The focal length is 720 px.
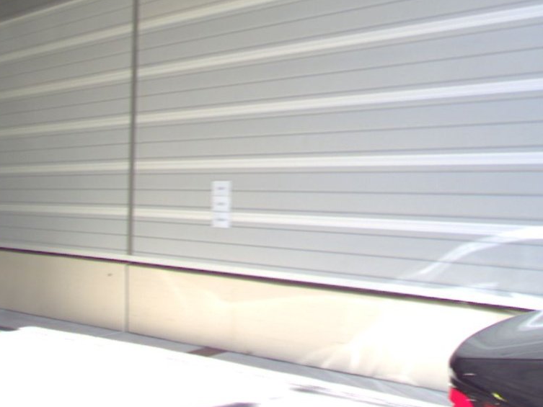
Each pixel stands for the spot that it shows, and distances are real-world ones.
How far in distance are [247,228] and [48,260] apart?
339cm

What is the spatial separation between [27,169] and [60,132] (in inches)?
32.9

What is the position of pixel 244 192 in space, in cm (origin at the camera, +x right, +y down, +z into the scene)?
(-26, -10, 683)

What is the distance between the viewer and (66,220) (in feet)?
28.7

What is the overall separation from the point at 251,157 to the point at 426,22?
2.05 meters

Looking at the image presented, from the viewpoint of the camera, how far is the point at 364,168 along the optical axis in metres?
5.94

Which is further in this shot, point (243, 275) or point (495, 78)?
point (243, 275)

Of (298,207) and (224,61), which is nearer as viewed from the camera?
(298,207)

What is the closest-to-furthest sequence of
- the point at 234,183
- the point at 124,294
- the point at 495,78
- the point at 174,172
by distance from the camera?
1. the point at 495,78
2. the point at 234,183
3. the point at 174,172
4. the point at 124,294

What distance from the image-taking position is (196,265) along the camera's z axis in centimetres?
724

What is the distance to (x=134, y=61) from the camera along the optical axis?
7.94 m

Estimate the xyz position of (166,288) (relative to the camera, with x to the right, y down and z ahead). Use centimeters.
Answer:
(-110, 86, 752)

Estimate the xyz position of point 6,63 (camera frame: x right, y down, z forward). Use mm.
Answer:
(-3625, -1870, 9741)

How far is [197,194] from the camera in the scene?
7.27 m

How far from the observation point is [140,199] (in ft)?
25.6

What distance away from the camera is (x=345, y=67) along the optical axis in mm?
6089

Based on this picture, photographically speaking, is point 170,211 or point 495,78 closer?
point 495,78

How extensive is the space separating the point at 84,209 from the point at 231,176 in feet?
7.95

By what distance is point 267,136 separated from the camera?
6.65 metres

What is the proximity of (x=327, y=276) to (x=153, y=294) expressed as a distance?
2290 millimetres

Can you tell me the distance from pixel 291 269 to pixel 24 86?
4999 mm

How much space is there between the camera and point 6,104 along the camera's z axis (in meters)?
9.72

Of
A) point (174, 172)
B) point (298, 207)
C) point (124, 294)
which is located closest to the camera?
point (298, 207)
